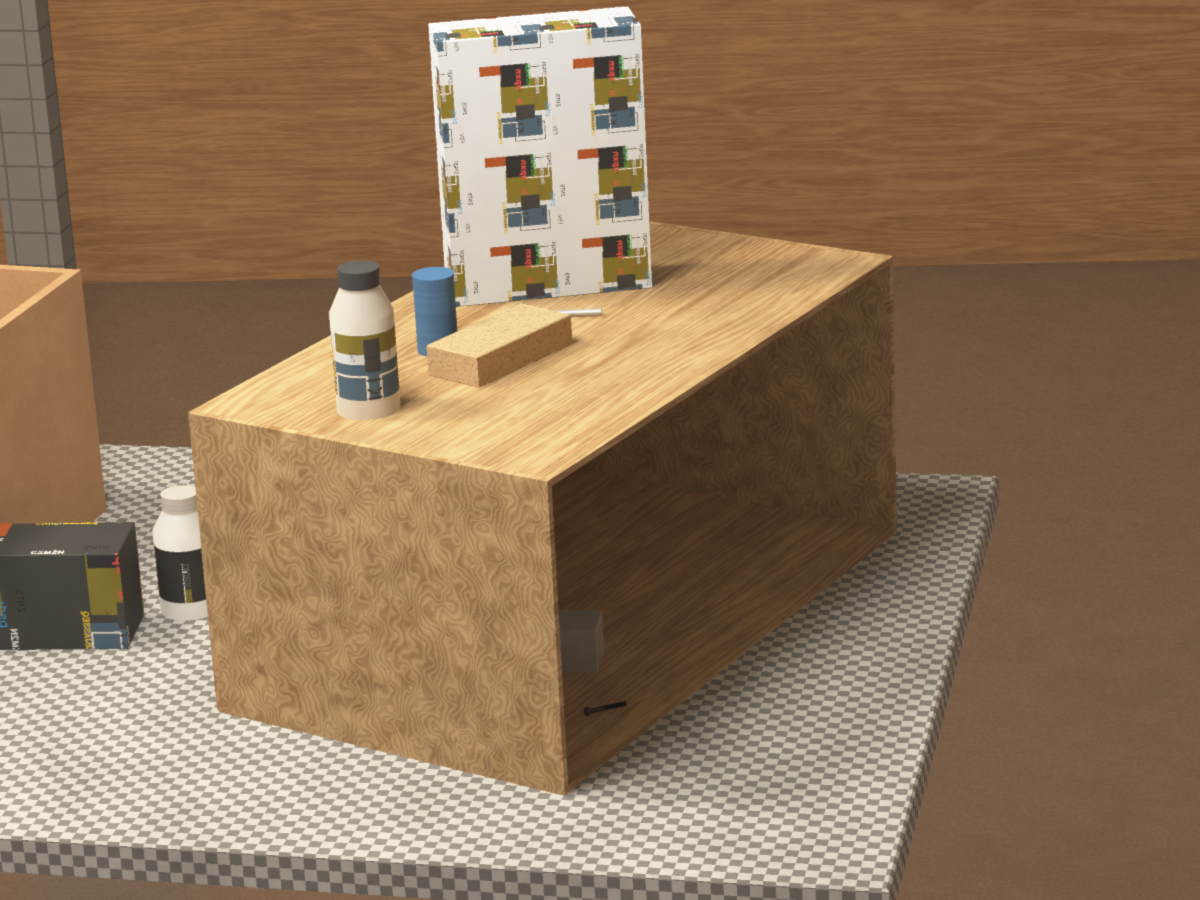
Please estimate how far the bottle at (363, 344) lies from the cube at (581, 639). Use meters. 0.31
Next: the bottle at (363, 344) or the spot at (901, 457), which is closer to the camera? bottle at (363, 344)
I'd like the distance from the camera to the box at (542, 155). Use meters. 2.68
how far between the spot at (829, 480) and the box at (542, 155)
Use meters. 0.40
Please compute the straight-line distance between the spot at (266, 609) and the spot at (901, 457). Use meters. 2.46
